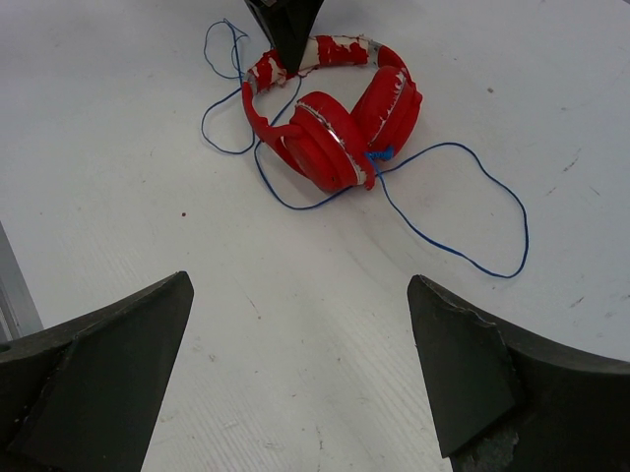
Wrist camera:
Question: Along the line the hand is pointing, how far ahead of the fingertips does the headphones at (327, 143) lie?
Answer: 6.6in

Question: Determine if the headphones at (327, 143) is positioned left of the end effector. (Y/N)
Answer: N

